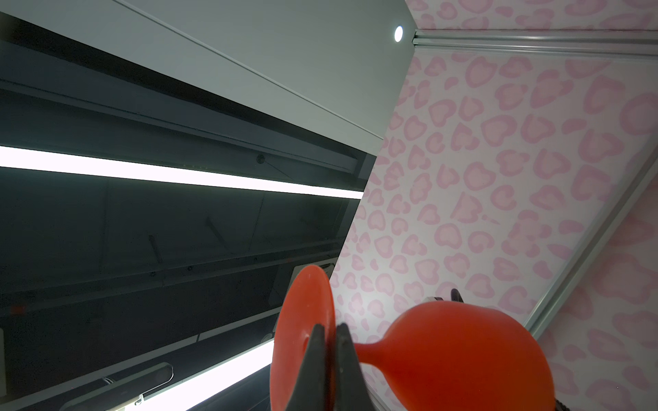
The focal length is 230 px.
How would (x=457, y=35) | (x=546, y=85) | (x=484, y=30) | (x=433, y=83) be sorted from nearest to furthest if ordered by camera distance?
(x=546, y=85) → (x=484, y=30) → (x=457, y=35) → (x=433, y=83)

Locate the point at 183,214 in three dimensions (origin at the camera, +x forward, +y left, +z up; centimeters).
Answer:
(230.9, 143.7, -7.3)

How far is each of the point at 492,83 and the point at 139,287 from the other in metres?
2.686

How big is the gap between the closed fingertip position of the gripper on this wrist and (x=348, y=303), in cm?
83.1

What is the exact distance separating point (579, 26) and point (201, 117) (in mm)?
2030

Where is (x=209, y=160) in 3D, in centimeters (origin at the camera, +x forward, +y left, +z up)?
(221.4, 113.0, 41.7)

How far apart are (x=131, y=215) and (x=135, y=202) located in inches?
5.01

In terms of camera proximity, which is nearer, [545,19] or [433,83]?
[545,19]

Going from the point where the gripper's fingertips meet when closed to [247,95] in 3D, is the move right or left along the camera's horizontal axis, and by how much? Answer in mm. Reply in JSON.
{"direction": "left", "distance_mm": 522}

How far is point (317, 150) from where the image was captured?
8.999 ft

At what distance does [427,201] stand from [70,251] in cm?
267.3

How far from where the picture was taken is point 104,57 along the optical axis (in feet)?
4.509

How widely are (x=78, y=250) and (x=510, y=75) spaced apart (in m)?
2.896

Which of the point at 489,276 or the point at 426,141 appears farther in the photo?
the point at 426,141

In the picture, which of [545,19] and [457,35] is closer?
[545,19]

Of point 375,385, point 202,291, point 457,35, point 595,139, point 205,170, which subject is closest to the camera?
point 595,139

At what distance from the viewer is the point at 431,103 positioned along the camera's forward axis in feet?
2.261

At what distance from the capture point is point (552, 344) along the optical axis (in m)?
0.509

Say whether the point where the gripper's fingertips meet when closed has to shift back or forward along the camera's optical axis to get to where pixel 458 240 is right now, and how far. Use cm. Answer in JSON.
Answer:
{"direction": "forward", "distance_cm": 54.3}

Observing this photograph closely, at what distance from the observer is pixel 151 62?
45.34 inches

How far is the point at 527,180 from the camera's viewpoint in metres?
0.543

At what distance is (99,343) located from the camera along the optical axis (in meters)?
2.117

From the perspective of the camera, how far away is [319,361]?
0.237 ft

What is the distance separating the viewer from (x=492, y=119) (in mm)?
588

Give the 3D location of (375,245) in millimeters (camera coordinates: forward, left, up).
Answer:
(804, -169, -126)

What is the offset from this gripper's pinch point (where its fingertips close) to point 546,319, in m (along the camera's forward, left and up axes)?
(0.399, -0.473, -0.177)

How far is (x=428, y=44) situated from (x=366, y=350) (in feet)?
2.649
